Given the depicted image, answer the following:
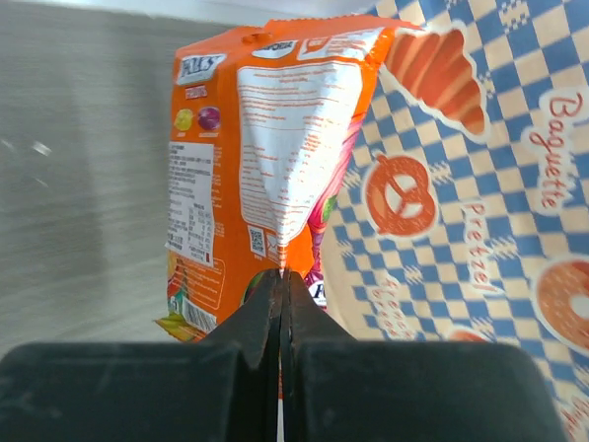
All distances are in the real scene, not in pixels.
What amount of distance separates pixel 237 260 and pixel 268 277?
23 millimetres

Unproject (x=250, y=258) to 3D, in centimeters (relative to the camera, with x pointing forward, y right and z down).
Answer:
(14.5, -1.7, 1.4)

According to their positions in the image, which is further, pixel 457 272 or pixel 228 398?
pixel 457 272

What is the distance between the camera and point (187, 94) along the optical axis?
159mm

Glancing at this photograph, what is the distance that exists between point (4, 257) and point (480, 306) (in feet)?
0.956

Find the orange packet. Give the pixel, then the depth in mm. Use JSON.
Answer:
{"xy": [262, 159], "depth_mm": 135}

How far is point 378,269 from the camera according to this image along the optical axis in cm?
26.5

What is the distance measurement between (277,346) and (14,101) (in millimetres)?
277

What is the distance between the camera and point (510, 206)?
185 millimetres

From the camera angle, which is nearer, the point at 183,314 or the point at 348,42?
the point at 348,42

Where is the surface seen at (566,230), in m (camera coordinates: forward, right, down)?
(0.171, 0.120, 0.004)

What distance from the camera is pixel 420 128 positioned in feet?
0.677

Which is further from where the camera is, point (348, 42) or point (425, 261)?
point (425, 261)

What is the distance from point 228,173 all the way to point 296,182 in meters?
0.031

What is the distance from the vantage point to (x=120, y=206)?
290 millimetres

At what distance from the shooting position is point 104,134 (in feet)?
0.951

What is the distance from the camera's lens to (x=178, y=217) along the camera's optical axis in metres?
0.169

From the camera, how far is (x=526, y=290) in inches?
7.70
